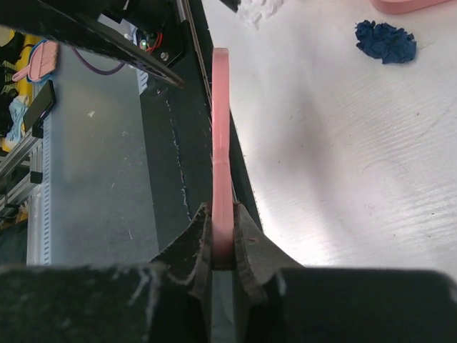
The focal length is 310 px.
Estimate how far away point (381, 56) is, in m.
0.272
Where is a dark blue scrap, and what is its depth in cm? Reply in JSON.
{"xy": [387, 43], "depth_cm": 26.7}
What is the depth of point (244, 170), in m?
0.355
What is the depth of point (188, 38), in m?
0.465
